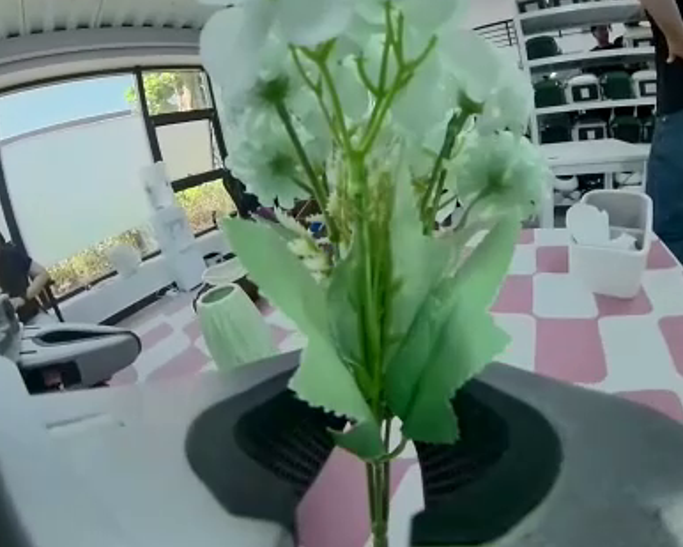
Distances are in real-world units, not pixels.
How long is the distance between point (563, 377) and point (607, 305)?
11.4cm

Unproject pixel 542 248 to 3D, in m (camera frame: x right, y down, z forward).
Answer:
(0.306, -0.026, 0.342)

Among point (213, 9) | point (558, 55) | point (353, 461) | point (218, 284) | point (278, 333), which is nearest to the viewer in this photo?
point (353, 461)

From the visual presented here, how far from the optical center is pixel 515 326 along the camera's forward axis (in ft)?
0.805

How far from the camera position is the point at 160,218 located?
2.336m

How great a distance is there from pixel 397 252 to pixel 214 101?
4.004 meters

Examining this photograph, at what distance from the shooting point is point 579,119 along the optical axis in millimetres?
1529

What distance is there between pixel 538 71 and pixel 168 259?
3987 mm

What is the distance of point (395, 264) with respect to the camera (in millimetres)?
85

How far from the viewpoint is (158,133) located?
2.600m

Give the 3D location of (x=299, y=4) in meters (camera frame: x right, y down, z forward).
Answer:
(-0.016, -0.077, 0.054)

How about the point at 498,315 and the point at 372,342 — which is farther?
the point at 498,315

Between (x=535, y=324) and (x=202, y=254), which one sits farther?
(x=202, y=254)

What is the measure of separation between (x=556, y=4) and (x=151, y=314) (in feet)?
15.310

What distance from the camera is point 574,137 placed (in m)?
1.589

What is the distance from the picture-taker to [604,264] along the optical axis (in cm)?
20.7

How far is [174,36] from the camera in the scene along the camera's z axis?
6.705 ft
